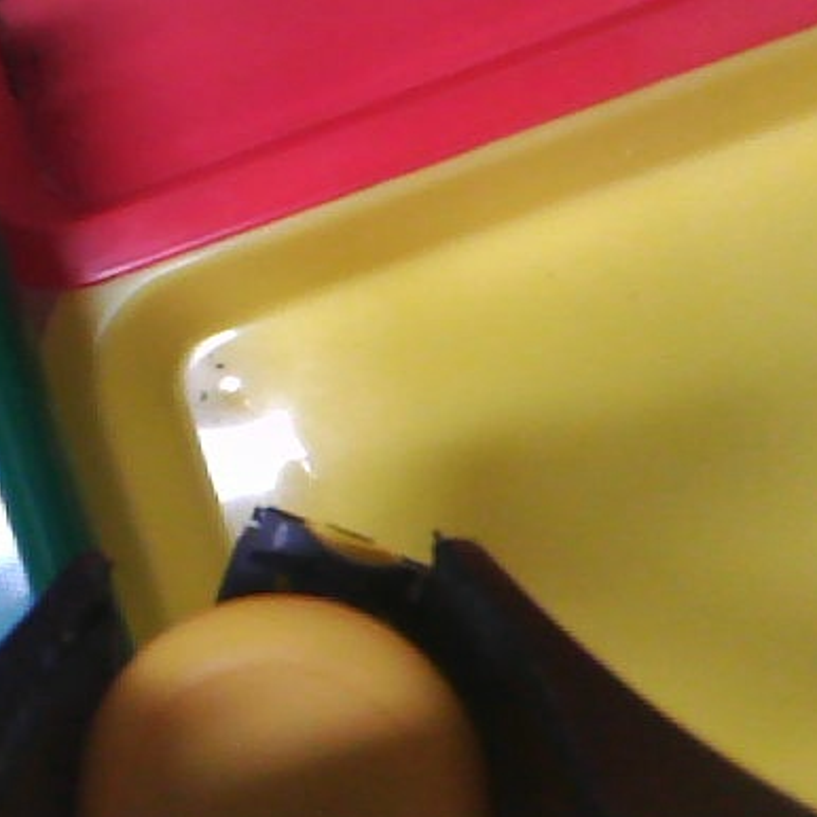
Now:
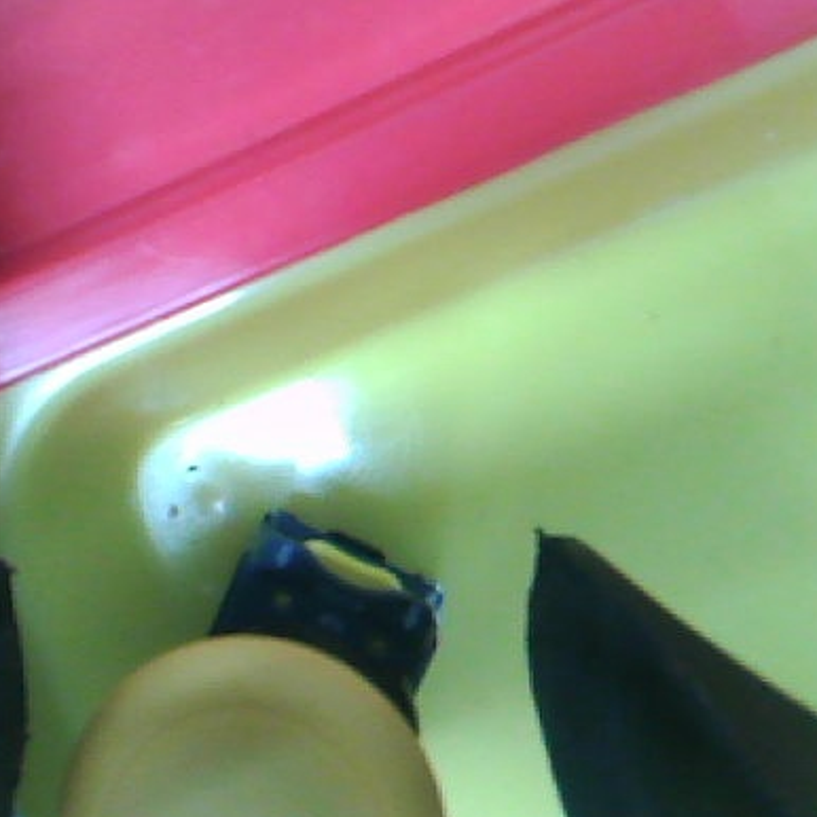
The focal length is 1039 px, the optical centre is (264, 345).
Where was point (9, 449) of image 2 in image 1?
[101, 323]
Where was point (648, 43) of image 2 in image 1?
[549, 80]
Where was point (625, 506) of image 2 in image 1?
[525, 409]
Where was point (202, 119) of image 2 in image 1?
[243, 118]
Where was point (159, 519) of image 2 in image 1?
[195, 402]
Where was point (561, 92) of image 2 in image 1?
[491, 108]
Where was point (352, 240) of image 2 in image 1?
[346, 196]
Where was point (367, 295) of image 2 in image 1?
[353, 240]
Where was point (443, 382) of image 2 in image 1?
[402, 314]
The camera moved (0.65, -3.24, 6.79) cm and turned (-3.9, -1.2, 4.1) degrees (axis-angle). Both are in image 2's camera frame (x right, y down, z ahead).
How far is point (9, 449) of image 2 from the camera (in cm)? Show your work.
Same point in image 1: (101, 323)
Lens distortion: small
Corrected for the turn = (101, 323) rotated by (3.9, 1.2, -4.1) degrees = (119, 263)
Disparity in y = 263 - 449 = -186 px
Pixels from centre = 263 - 345 = -82 px
Depth = (focal length * move down - pixels from centre * move ahead) / disparity = (1039 * (-3.24) - (-82) * 6.79) / (-186) = (-3366.36 - (-556.78)) / (-186) = -2809.58 / (-186) = 15.1 cm
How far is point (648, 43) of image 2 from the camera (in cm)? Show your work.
Same point in image 1: (549, 80)
Lens distortion: small
Corrected for the turn = (549, 80) rotated by (3.9, 1.2, -4.1) degrees = (556, -20)
Disparity in x = 556 - 648 = -92 px
Pixels from centre = 556 - 264 = 292 px
Depth = (focal length * move right - pixels from centre * move ahead) / disparity = (1039 * 0.65 - 292 * 6.79) / (-92) = (675.35 - 1982.68) / (-92) = -1307.33 / (-92) = 14.2 cm
